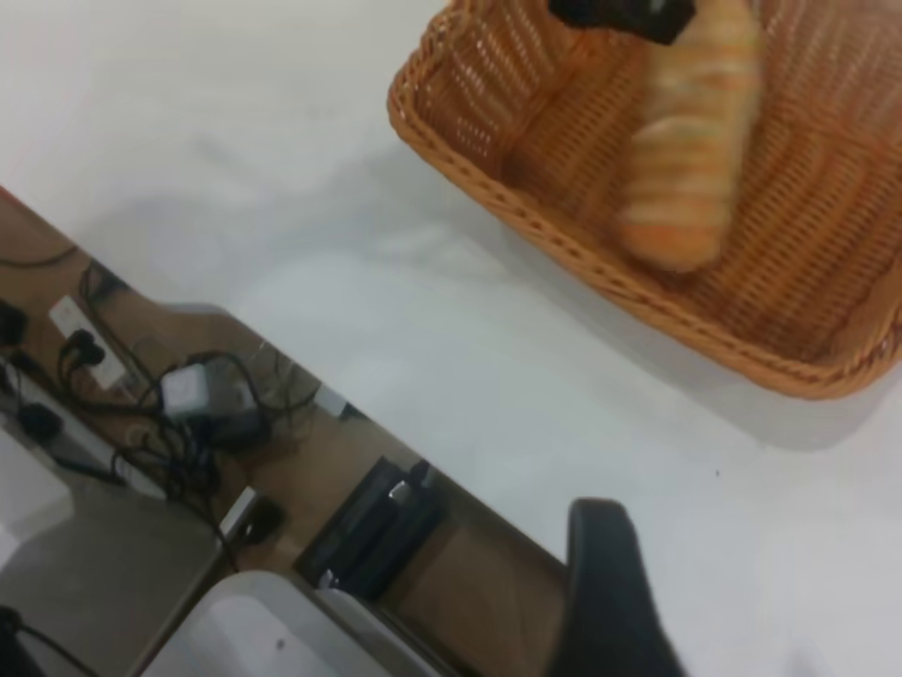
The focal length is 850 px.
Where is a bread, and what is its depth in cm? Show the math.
Pixel: (691, 143)
Endpoints: (642, 122), (748, 144)
Apparent size = sqrt((748 - 642)**2 + (144 - 122)**2) = 108 px
True size ~ 5.9 cm
Depth = focal length * true size / apparent size = 850 * 5.9 / 108 = 46.4 cm
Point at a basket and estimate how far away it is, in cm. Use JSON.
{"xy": [564, 239], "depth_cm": 42.2}
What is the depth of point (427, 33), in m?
0.48
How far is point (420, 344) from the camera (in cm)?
51.8
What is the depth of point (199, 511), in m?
1.48
